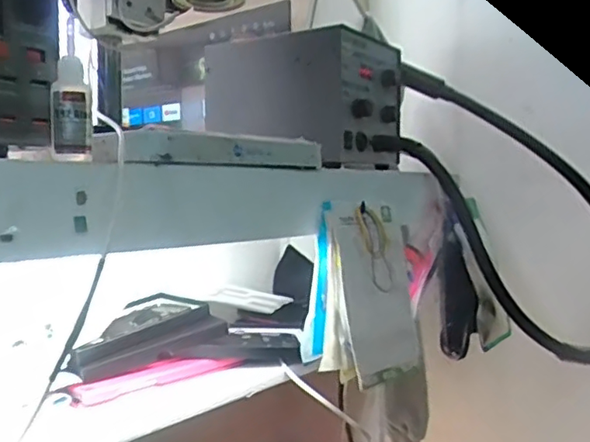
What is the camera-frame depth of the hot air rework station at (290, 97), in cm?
80.1
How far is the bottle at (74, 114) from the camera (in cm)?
39.1
